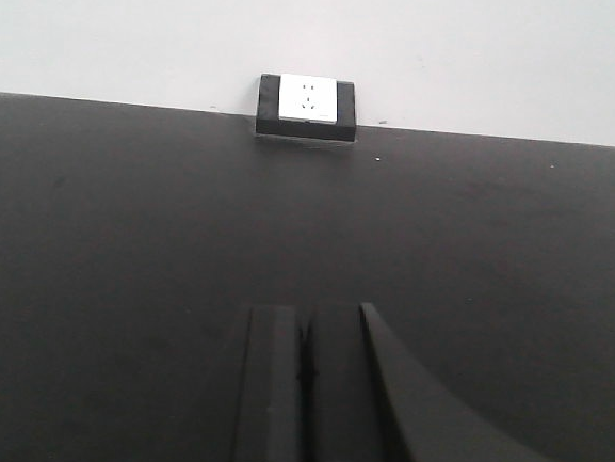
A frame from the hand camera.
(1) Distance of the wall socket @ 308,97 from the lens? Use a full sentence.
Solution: The camera sees the wall socket @ 308,97 at a depth of 78.0 cm.
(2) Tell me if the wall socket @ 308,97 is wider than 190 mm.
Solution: No.
